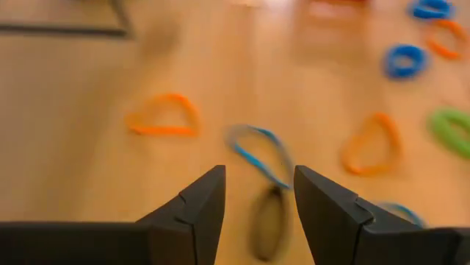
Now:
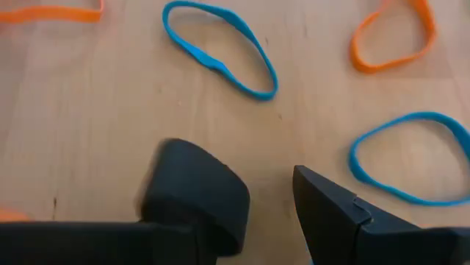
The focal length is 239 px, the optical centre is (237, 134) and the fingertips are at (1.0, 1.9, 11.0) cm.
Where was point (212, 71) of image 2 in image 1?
[255, 167]
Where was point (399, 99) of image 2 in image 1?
[376, 193]
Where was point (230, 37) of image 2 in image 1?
[267, 146]
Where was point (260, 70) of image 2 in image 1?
[284, 167]
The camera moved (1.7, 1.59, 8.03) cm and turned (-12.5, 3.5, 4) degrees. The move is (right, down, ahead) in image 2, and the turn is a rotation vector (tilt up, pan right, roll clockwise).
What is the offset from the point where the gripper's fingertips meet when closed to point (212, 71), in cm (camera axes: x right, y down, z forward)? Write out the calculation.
Same point in image 1: (255, 167)
Lens distortion: small
Without the rotation = (255, 167) rotated by (12.5, -3.5, -4) degrees = (241, 114)
Shift in y = 114 - 71 = 43 px
Pixels from centre = 114 - 134 = -20 px
Depth = (focal length × move down - pixels from centre × move ahead) / shift = (239 × 1.59 - (-20) × 8.03) / 43 = (380.01 - (-160.6)) / 43 = 540.61 / 43 = 12.6 cm
Right of the camera = (x - centre x) × depth / focal length = (212 - 237) × 12.6 / 239 = -1.3 cm
Down from the camera = (y - centre y) × depth / focal length = (71 - 134) × 12.6 / 239 = -3.3 cm
From the fingertips = (right, down, depth) - fingertips = (-1.3, -3.3, 12.6) - (1.0, 1.9, 11.0) = (-2.3, -5.2, 1.6) cm
Between the fingers? no
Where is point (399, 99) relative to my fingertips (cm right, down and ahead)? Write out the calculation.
Same point in image 1: (376, 193)
Lens distortion: small
Without the rotation = (376, 193) rotated by (12.5, -3.5, -4) degrees = (356, 130)
Shift in x = 356 - 399 = -43 px
Pixels from centre = 356 - 237 = 119 px
Depth = (focal length × move right - pixels from centre × move ahead) / shift = (239 × 1.7 - 119 × 8.03) / (-43) = (406.3 - 955.57) / (-43) = -549.27 / (-43) = 12.8 cm
Right of the camera = (x - centre x) × depth / focal length = (399 - 237) × 12.8 / 239 = 8.7 cm
Down from the camera = (y - centre y) × depth / focal length = (99 - 134) × 12.8 / 239 = -1.9 cm
From the fingertips = (right, down, depth) - fingertips = (8.7, -1.9, 12.8) - (1.0, 1.9, 11.0) = (7.7, -3.8, 1.8) cm
Between the fingers? no
